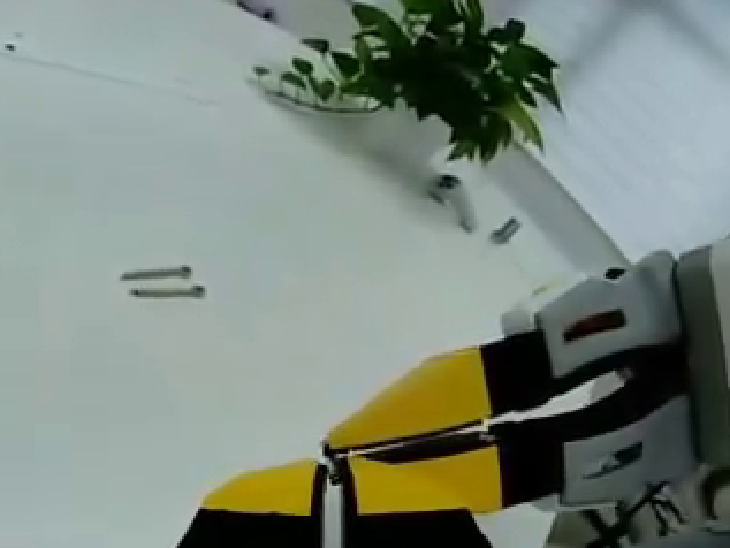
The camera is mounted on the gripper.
The camera is separated from point x=146, y=137 by 379 mm.
Point x=659, y=164 has a depth from the camera of 2059 mm.
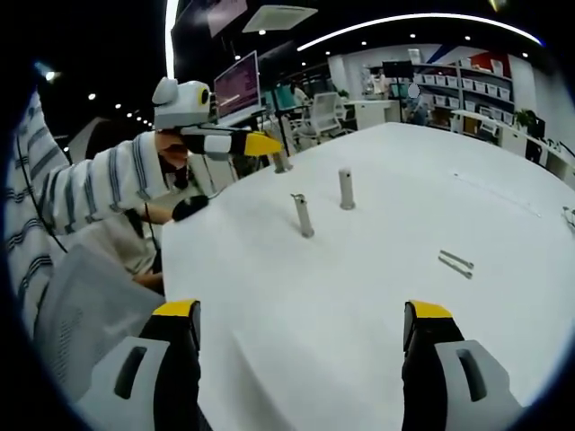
The camera is separated from point x=309, y=346 by 147 mm.
Point x=236, y=221 has a depth from the camera of 350 mm.
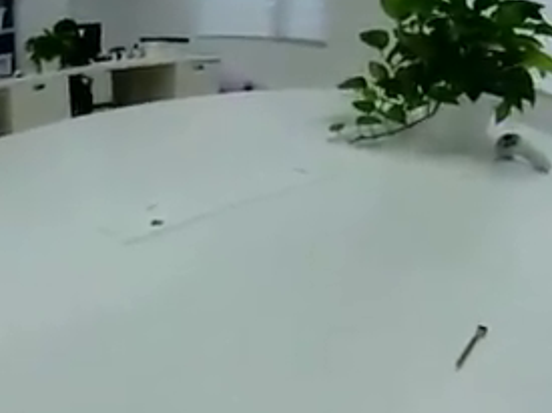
The camera is separated from point x=478, y=281 by 325 mm.
Point x=219, y=283 has a depth from the camera of 288 mm.
